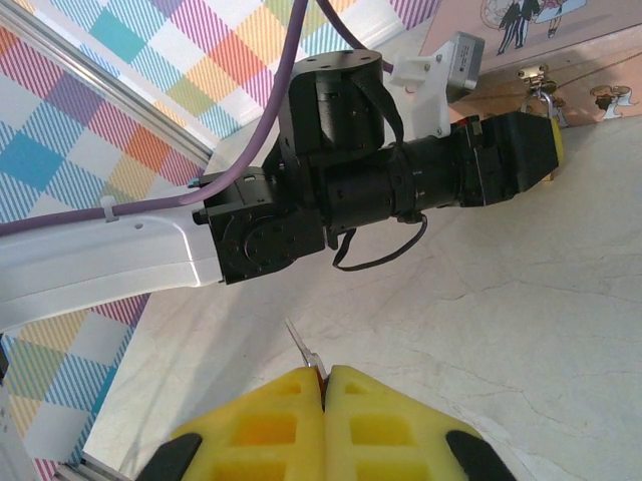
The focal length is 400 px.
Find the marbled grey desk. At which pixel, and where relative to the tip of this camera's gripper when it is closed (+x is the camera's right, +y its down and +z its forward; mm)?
(502, 331), offset (141, 34, 209)

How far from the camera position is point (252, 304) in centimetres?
54.4

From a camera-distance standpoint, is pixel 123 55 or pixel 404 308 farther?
pixel 123 55

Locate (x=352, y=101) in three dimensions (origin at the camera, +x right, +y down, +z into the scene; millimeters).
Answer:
(22, -85, 237)

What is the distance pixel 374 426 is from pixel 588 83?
0.341m

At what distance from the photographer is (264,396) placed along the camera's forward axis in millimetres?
76

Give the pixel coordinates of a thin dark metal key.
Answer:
(303, 348)

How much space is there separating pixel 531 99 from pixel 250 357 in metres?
0.406

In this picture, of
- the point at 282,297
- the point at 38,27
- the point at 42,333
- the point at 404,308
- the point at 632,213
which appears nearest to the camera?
the point at 632,213

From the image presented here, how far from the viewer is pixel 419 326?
1.155 ft

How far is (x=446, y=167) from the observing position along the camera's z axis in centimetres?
28.9

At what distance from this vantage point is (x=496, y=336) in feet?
0.993

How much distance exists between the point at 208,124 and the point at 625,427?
0.934 m

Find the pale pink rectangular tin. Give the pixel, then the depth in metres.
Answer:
(592,40), 0.273 metres

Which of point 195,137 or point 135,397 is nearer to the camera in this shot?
point 135,397

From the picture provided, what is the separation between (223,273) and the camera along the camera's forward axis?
0.860ft

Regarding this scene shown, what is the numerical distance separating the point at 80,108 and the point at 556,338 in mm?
950

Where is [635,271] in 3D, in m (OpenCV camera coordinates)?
(0.214, 0.020, 0.262)

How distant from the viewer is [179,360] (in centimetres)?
60.1

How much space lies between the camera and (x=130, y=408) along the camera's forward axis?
62.9 cm
